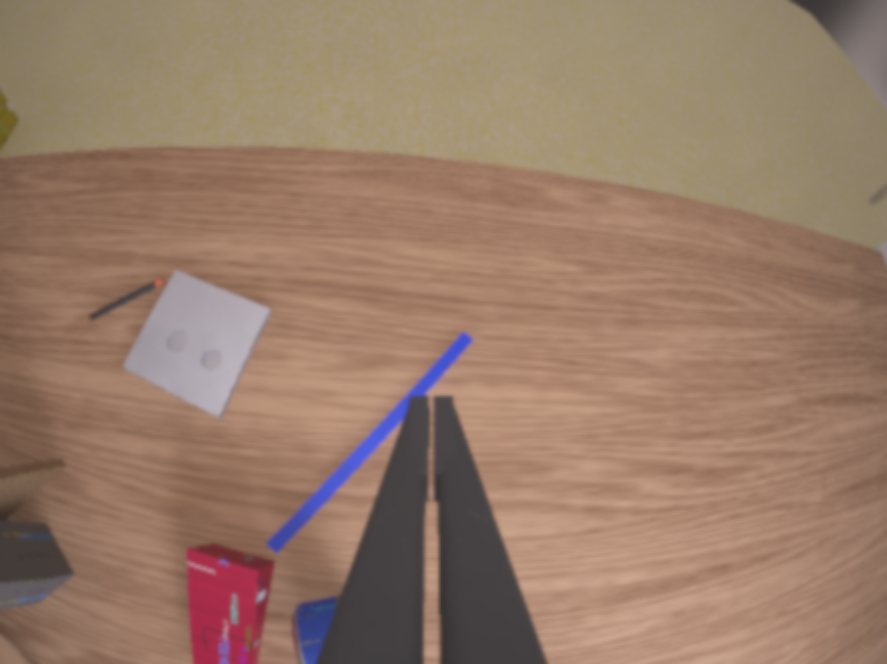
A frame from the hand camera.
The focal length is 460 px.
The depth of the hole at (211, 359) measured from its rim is 6 millimetres.
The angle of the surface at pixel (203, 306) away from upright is 90 degrees.
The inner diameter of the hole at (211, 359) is 18 millimetres.
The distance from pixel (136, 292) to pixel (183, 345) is 74 millimetres.
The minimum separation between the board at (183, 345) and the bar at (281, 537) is 93 millimetres.
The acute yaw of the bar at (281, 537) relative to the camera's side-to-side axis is 50 degrees.
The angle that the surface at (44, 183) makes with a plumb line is 90 degrees.
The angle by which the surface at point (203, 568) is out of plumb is 64 degrees.
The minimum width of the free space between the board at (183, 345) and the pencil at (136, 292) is 7 millimetres.
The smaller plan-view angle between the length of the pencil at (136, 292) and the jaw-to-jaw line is 30 degrees.
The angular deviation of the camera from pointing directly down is 23 degrees.
